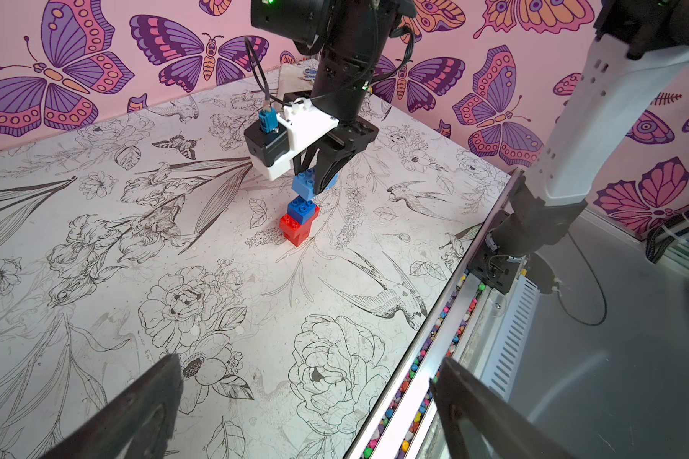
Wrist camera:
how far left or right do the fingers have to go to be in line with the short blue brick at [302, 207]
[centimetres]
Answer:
Left 1.2 centimetres.
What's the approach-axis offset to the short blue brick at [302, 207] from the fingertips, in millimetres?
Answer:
292 millimetres.
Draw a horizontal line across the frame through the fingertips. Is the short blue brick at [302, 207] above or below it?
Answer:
Above.
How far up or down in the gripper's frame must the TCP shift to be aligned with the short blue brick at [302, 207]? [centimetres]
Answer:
Down 6.5 centimetres.
